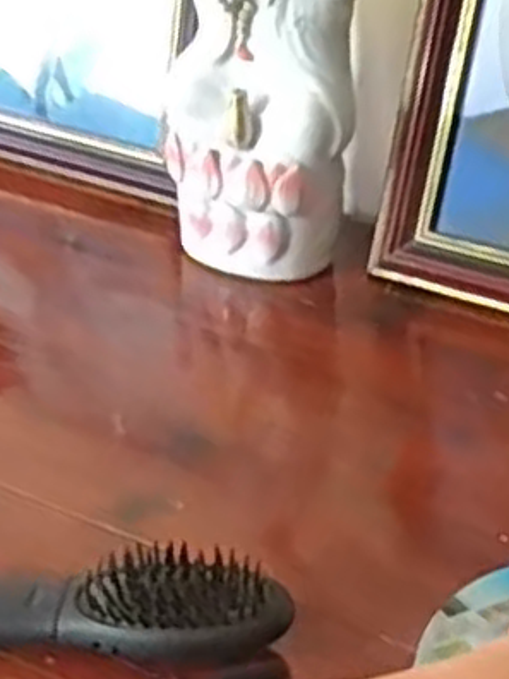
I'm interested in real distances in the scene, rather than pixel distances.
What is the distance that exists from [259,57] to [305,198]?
9.8cm

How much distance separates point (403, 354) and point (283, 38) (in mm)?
245

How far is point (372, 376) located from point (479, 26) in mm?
262

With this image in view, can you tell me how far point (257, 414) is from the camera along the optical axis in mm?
803

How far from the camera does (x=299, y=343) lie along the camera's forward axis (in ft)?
2.578

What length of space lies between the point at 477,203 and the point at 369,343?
0.136m

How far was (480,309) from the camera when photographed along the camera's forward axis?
2.418ft

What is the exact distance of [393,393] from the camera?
79.7 cm

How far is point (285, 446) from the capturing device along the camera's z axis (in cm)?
82.8

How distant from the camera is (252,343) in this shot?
0.782 metres

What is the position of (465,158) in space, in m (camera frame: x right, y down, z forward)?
(0.146, -0.125, 0.722)

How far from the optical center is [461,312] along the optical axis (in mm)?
737

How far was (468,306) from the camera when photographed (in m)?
0.743

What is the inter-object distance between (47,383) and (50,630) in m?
0.636

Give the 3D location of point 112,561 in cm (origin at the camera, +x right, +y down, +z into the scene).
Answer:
(-6.0, 9.4, 45.9)

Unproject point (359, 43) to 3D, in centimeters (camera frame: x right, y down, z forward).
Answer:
(8.3, -23.2, 82.9)

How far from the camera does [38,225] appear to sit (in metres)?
1.007
